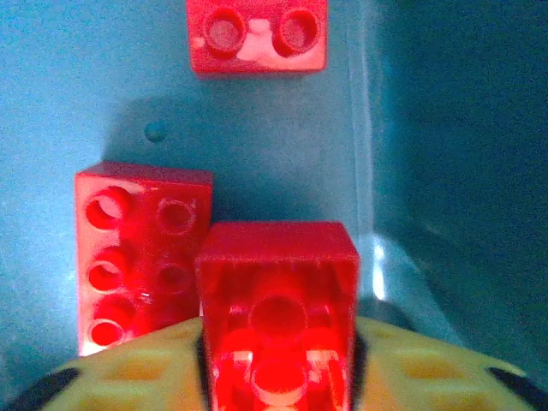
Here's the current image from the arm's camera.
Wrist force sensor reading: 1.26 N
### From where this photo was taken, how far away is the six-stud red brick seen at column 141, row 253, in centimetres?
roughly 8.4 centimetres

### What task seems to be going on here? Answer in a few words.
Picking up red toy bricks.

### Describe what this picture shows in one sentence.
A gripper with yellow and black fingers holds a red toy brick, with two more red bricks lying on a blue surface that looks like the inside of a bin.

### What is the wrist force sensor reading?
The wrist force sensor reads 1.26 N.

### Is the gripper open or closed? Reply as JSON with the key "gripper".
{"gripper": "closed"}

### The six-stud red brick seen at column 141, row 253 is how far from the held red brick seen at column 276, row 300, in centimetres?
roughly 3.8 centimetres

